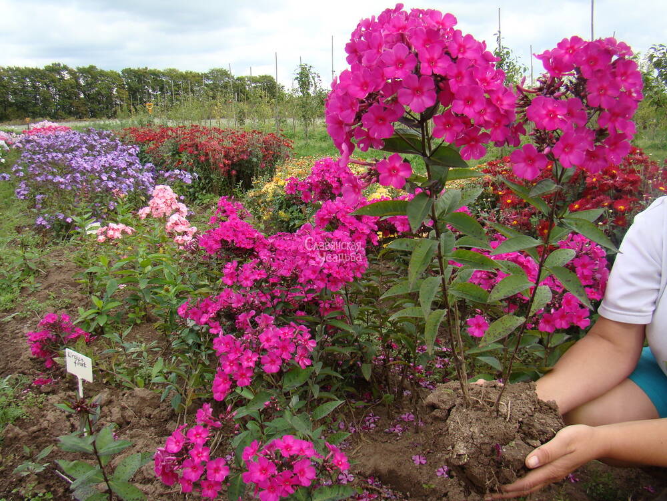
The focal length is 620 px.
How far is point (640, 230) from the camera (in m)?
0.896
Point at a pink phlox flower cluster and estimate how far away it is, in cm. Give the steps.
Pixel: (420, 84)
Opposite edges: (341, 73), (515, 97)
Span in pixels = √((515 - 341)² + (97 - 73)²) = 176 px
Physical span ≈ 19.3 cm
Distance from the camera = focal length · physical span / span in pixels = 620 · 19.3 / 176 = 68.0 cm
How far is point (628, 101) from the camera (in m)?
0.679
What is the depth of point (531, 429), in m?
0.818
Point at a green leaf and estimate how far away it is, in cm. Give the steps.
Pixel: (589, 232)
Opposite edges: (563, 218), (617, 249)
Span in pixels = √((617 - 563)² + (249 - 218)²) = 62 px
Physical span ≈ 7.4 cm
Distance from the camera = focal length · physical span / span in pixels = 620 · 7.4 / 62 = 74.0 cm
